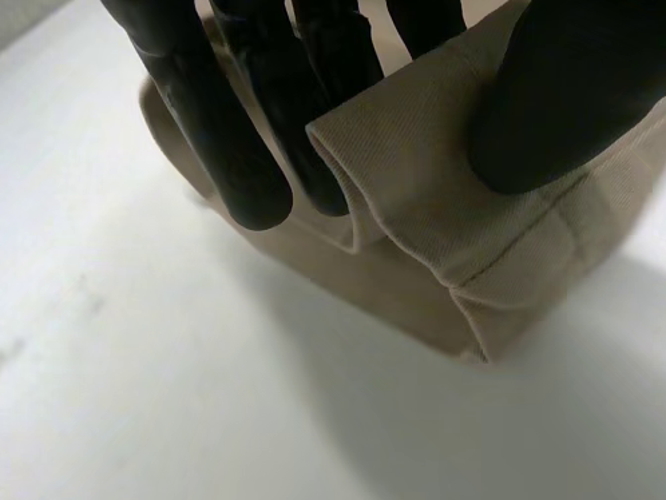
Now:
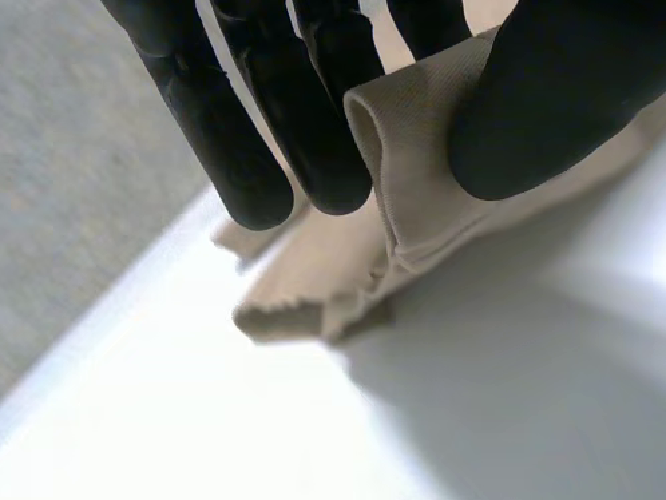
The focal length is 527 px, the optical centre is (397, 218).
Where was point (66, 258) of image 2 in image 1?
out of view
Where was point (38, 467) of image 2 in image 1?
out of view
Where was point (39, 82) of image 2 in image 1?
out of view
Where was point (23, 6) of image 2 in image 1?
out of view
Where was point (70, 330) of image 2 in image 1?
out of view
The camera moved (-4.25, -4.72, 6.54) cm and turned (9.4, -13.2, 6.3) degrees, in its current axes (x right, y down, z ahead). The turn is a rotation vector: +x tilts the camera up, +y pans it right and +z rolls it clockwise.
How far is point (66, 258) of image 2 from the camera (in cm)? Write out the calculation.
Match in image 1: out of view, so can't triangulate
Estimated depth: about 62.2 cm
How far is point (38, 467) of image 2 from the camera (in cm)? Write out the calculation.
Match in image 1: out of view, so can't triangulate
Estimated depth: about 42.5 cm
